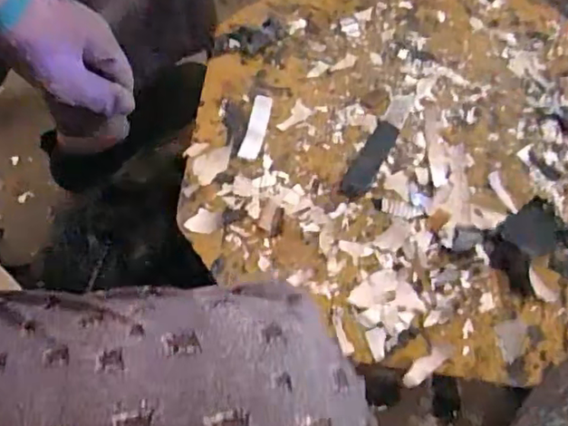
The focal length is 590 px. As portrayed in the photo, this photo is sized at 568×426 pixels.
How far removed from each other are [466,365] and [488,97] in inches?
8.97

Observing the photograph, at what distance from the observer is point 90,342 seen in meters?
0.243

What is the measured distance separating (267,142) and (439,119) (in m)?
0.146

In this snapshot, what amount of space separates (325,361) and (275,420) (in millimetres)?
38

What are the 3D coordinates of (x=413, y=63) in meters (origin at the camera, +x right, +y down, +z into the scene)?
(0.114, -0.131, 0.521)

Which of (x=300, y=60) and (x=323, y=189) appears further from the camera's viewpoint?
(x=300, y=60)

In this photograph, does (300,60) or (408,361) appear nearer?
(408,361)

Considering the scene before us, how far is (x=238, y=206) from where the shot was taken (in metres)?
0.470

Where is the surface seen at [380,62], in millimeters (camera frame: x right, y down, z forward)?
(84, -133, 521)

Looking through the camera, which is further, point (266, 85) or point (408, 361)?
point (266, 85)

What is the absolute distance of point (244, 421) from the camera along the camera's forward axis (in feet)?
0.718

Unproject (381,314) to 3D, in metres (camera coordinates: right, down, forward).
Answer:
(0.073, 0.075, 0.441)

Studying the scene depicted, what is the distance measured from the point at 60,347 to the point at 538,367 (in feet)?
1.113

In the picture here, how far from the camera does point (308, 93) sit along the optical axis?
50.8cm

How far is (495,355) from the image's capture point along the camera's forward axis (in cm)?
43.3

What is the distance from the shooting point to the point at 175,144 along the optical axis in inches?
29.85

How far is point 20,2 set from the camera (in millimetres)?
376

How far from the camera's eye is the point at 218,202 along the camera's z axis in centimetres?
47.2

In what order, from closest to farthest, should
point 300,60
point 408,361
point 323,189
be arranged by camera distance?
point 408,361 → point 323,189 → point 300,60

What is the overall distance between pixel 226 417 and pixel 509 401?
1.778ft

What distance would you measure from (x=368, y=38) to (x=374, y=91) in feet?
0.184

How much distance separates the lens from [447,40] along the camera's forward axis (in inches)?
20.86

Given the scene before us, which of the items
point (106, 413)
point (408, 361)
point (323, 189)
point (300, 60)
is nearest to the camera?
point (106, 413)
